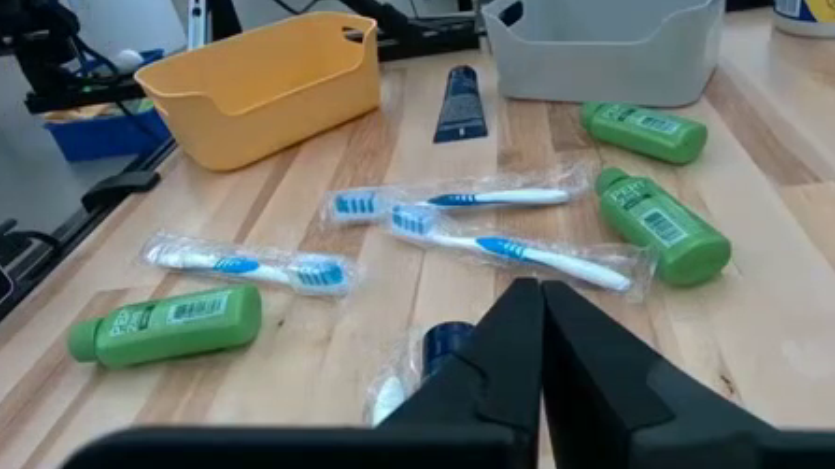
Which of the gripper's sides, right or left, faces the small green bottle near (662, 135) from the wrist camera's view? right
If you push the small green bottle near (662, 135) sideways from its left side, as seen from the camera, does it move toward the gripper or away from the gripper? away from the gripper
